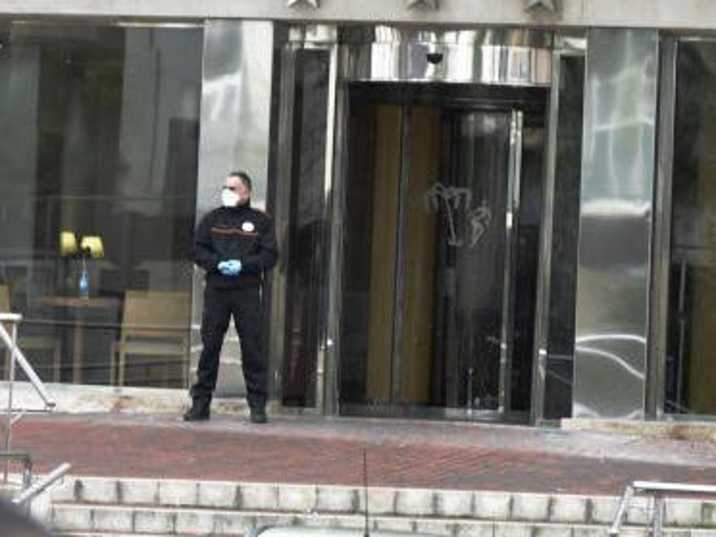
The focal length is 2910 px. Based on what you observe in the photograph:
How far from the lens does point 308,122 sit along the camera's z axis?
2592cm

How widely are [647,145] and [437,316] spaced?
2442mm

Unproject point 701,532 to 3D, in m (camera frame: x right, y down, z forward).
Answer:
(2.34, 1.80, 19.89)

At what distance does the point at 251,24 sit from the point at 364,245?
2223mm

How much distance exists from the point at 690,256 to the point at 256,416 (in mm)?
4069

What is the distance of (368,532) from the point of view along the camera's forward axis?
1268cm

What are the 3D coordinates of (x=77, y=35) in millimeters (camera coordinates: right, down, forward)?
(-2530, -2105, 26246)

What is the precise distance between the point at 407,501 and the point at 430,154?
6.92 metres

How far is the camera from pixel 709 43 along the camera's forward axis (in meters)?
25.3

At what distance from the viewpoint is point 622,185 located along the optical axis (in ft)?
82.7

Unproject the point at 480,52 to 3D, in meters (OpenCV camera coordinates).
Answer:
(1.06, -1.88, 25.51)

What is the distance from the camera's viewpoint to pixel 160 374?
25834 millimetres

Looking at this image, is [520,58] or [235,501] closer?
[235,501]

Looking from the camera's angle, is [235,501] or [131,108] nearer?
[235,501]

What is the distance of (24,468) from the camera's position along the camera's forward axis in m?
18.3

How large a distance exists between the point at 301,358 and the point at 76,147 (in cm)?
281

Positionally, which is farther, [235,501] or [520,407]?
[520,407]

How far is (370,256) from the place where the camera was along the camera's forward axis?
26.0 meters

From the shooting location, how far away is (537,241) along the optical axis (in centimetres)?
2574

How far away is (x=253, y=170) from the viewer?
25570 mm

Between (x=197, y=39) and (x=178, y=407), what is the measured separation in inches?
129
